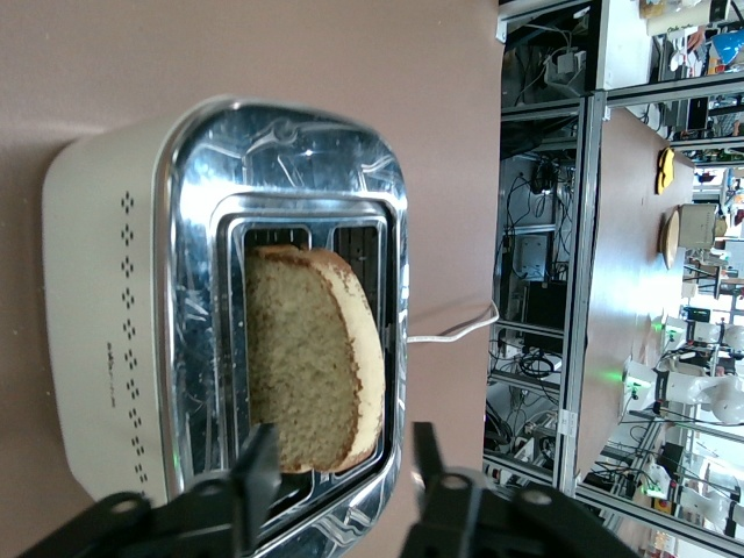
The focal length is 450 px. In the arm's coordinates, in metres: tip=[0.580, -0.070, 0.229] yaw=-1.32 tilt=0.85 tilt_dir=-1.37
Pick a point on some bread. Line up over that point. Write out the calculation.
Bread: at (308, 360)
Going straight down, the gripper lands at: (251, 401)
Gap right in the image ≈ 0.013 m
Gap up in the image ≈ 0.022 m
Image right, in the arm's axes = (cos(yaw), sin(yaw)) = (cos(-1.32), sin(-1.32)) = (0.248, -0.969)
Image up, in the arm's axes = (-sin(yaw), cos(yaw)) = (0.969, 0.248)
Move = gap right · image right + gap up · image up = 0.013 · (0.248, -0.969) + 0.022 · (0.969, 0.248) = (0.025, -0.007) m
Target = tip + move = (0.580, -0.070) + (0.025, -0.007) = (0.605, -0.077) m
Length of the move = √(0.025² + (-0.007)²) = 0.026 m
Lined up before moving (within 0.02 m)? 0.026 ≥ 0.02, so no
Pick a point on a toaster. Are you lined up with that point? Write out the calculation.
Toaster: at (111, 314)
Going straight down, the gripper lands at: (251, 401)
Gap right in the image ≈ -0.037 m
Gap up in the image ≈ 0.040 m
Image right, in the arm's axes = (cos(yaw), sin(yaw)) = (cos(-1.32), sin(-1.32)) = (0.248, -0.969)
Image up, in the arm's axes = (-sin(yaw), cos(yaw)) = (0.969, 0.248)
Move = gap right · image right + gap up · image up = -0.037 · (0.248, -0.969) + 0.040 · (0.969, 0.248) = (0.030, 0.046) m
Target = tip + move = (0.580, -0.070) + (0.030, 0.046) = (0.610, -0.024) m
Length of the move = √(0.030² + 0.046²) = 0.055 m
Lined up (within 0.02 m)? 0.055 ≥ 0.02, so no
